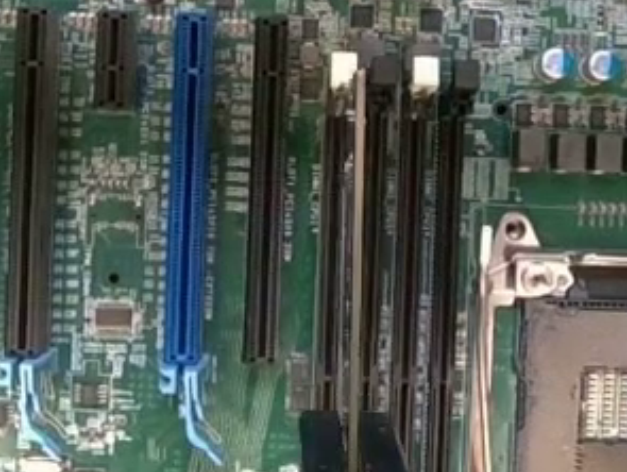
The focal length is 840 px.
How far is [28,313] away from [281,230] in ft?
0.225

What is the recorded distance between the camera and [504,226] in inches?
8.93

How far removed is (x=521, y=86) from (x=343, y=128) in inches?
1.98

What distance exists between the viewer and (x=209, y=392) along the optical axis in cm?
22.7

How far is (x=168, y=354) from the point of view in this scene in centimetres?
21.6

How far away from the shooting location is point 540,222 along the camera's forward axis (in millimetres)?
229

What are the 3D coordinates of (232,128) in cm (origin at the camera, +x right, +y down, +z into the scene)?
(-2.2, -2.9, 22.2)

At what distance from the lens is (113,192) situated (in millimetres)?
221

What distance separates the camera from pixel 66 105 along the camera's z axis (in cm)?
21.9

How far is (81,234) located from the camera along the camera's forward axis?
22.1 cm

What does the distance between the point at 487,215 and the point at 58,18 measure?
12.6cm

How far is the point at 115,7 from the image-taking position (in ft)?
0.710

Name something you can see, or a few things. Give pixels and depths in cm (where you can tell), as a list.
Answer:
- motherboard [113,237]: 22.2 cm
- ram [353,258]
- empty processor socket [608,398]: 23.2 cm

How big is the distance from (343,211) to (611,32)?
0.088 m

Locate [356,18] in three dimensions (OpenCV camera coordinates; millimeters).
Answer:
(11, -58, 222)
